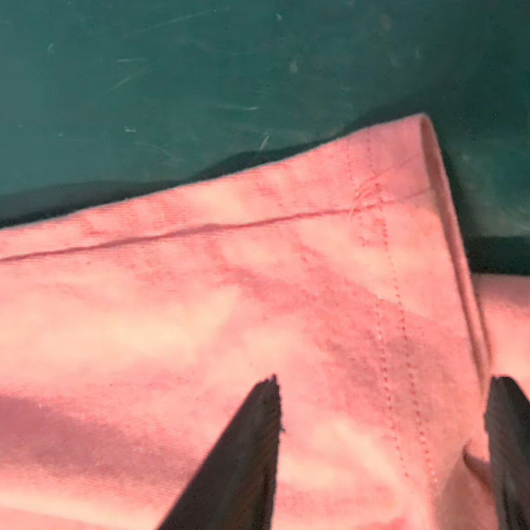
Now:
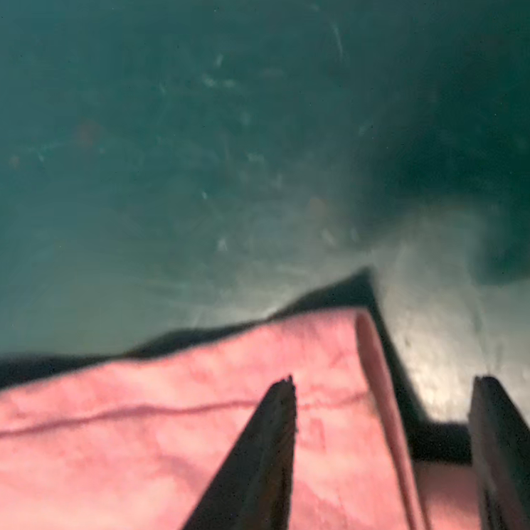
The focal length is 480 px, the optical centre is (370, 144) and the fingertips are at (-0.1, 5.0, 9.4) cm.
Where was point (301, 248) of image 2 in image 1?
[367, 68]
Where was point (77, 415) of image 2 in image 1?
[148, 233]
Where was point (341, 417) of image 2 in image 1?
[404, 214]
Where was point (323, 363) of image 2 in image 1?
[388, 164]
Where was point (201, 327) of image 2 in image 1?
[268, 150]
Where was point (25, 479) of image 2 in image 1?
[97, 292]
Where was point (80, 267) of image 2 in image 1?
[157, 91]
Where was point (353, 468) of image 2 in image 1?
[412, 264]
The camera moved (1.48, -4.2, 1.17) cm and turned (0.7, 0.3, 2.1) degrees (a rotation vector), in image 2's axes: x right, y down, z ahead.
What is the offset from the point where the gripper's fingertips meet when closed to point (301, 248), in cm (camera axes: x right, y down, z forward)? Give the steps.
Same point in image 1: (367, 68)
Lens distortion: small
Without the rotation = (367, 68) rotated by (-0.7, -0.3, -2.1) degrees = (362, 74)
Shift in y = 74 − 248 = -174 px
Pixels from centre = 74 − 144 = -70 px
Depth = (focal length × move down − pixels from centre × move ahead) ÷ shift = (480 × (-4.2) − (-70) × 1.17) ÷ (-174) = (-2016 − (-81.9)) ÷ (-174) = -1934.1 ÷ (-174) = 11.1 cm
Right of the camera = (x − centre x) × depth ÷ focal length = (301 − 370) × 11.1 ÷ 480 = -1.6 cm
Down from the camera = (y − centre y) × depth ÷ focal length = (248 − 144) × 11.1 ÷ 480 = 2.4 cm
Offset = (right, down, depth) − fingertips = (-1.6, 2.4, 11.1) − (-0.1, 5.0, 9.4) = (-1.5, -2.6, 1.7) cm
Between the fingers? no
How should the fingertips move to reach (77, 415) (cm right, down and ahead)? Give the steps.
Same point in image 1: (148, 233)
Lens distortion: small
Without the rotation = (148, 233) rotated by (-0.7, -0.3, -2.1) degrees = (148, 247)
Shift in y = 247 − 415 = -168 px
Pixels from centre = 247 − 144 = 103 px
Depth = (focal length × move down − pixels from centre × move ahead) ÷ shift = (480 × (-4.2) − 103 × 1.17) ÷ (-168) = (-2016 − 120.51) ÷ (-168) = -2136.51 ÷ (-168) = 12.7 cm
Right of the camera ≈ -7.8 cm
Down from the camera ≈ 6.7 cm
Offset = (right, down, depth) − fingertips = (-7.8, 6.7, 12.7) − (-0.1, 5.0, 9.4) = (-7.7, 1.7, 3.3) cm
Between the fingers? no
